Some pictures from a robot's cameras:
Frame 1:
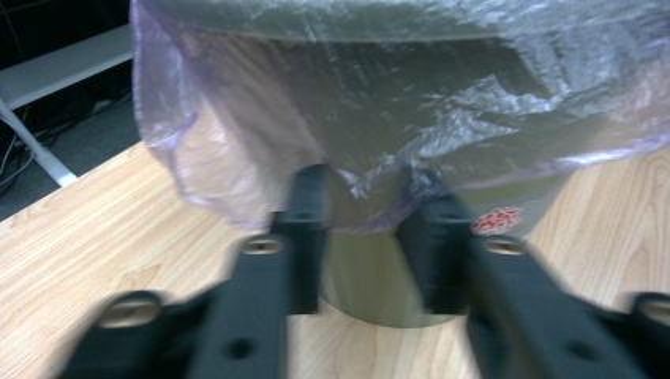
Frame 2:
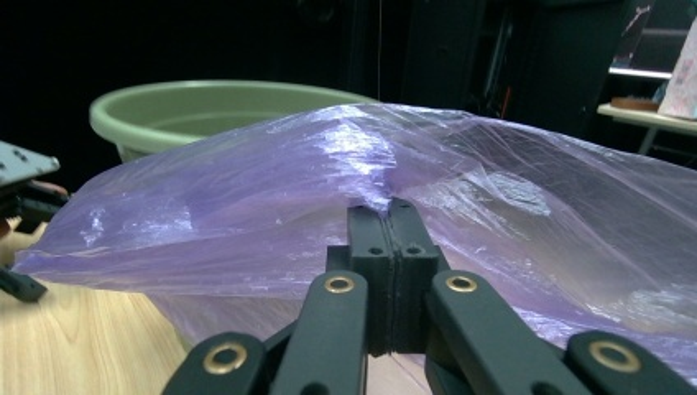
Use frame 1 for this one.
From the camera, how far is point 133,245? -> 0.290 meters
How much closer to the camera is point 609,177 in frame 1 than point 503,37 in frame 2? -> 1.583 meters
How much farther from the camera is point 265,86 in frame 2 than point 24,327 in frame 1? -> 0.120 meters
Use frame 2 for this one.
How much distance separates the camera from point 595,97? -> 1.387 meters
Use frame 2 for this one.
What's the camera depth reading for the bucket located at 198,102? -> 0.336 meters
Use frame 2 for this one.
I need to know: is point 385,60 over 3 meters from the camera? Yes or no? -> no
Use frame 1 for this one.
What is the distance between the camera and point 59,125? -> 1.717 meters
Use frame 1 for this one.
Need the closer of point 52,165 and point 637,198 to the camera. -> point 637,198
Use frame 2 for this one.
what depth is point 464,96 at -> 1.541 meters
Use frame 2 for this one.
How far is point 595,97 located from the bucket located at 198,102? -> 1.559 meters
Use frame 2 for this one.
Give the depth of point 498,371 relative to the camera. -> 0.049 meters
